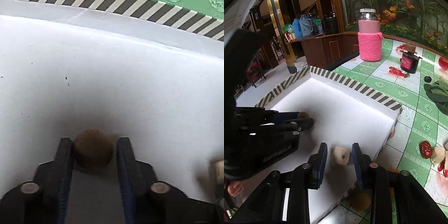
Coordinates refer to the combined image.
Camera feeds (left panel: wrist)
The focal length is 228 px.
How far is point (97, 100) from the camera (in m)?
0.14
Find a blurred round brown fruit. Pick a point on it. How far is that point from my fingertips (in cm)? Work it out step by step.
Where the fingertips would meet: pixel (94, 145), depth ~ 13.1 cm
Blurred round brown fruit: pixel (93, 151), depth ~ 11.1 cm
Forward = object depth - fingertip depth = 11.1 - 13.1 = -2.0 cm
Right of the fingertips ~ 0.0 cm
Down from the fingertips ~ -0.2 cm
Straight-line distance = sqrt(forward**2 + right**2 + down**2) = sqrt((-2.0)**2 + 0.0**2 + (-0.2)**2) = 2.0 cm
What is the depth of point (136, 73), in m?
0.16
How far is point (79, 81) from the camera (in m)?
0.15
